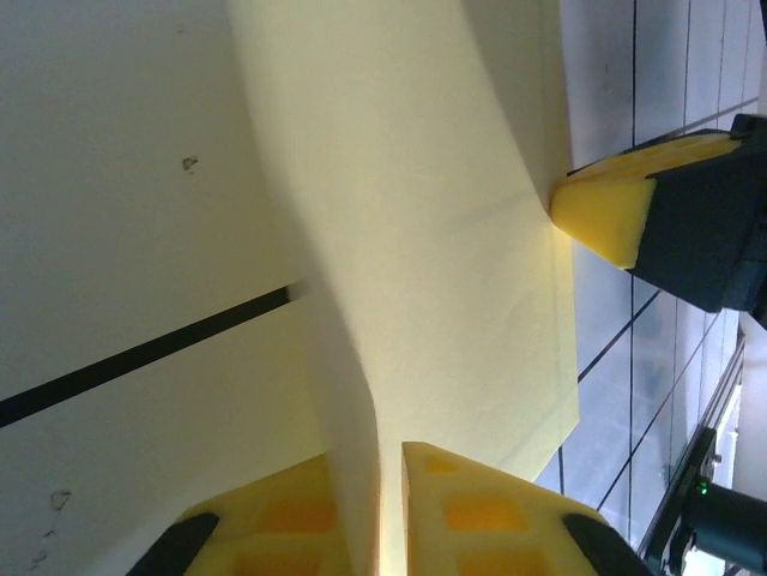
(1) Of right or left, which half of the picture lacks the strip seen at (32, 401)?
Solution: Right
(2) To keep the strip seen at (32, 401) in view, which half of the photo should you cover, the left or right?
Solution: Right
